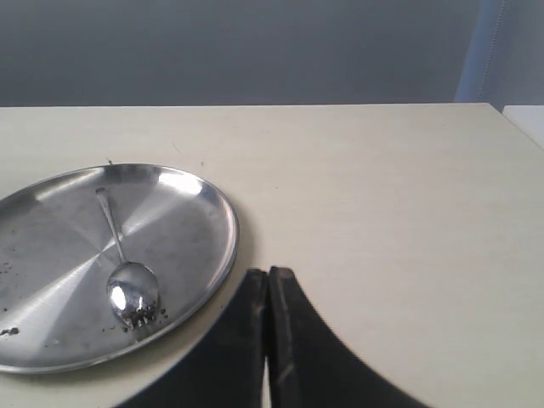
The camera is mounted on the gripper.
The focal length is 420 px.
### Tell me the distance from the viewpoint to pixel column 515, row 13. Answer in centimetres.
86.6 cm

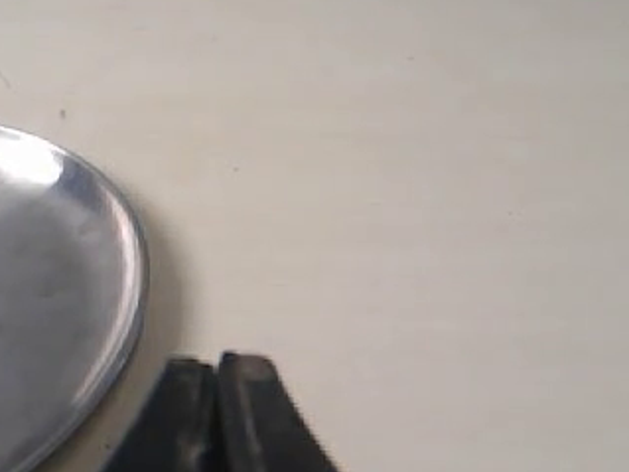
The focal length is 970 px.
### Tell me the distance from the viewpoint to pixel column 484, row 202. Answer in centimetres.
47.0 cm

